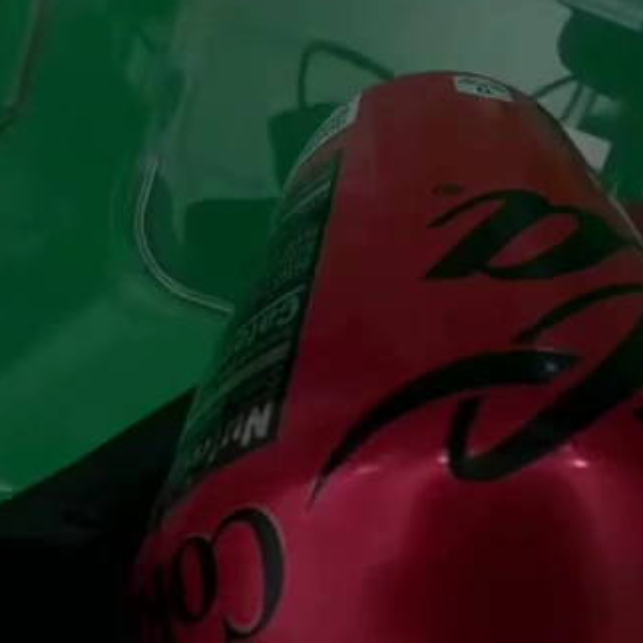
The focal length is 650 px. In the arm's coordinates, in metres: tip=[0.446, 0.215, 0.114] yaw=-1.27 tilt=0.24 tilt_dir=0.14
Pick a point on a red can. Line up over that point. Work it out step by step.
Red can: at (478, 466)
Spot straight below the gripper: (426, 402)
Error right in the picture: about -0.003 m
Error up in the picture: about 0.011 m (measured in the arm's xy plane; from this camera angle, the point appears below the landing spot)
Picture right, in the arm's axes = (cos(yaw), sin(yaw)) = (cos(-1.27), sin(-1.27)) = (0.296, -0.955)
Picture up, in the arm's axes = (-sin(yaw), cos(yaw)) = (0.955, 0.296)
Move = error right * picture right + error up * picture up = -0.003 * (0.296, -0.955) + 0.011 * (0.955, 0.296) = (0.010, 0.006) m
Goal = tip + move = (0.446, 0.215) + (0.010, 0.006) = (0.456, 0.221) m
Length of the move = sqrt(0.010^2 + 0.006^2) = 0.012 m
Already lined up (within 0.02 m)? 0.012 < 0.02, so yes
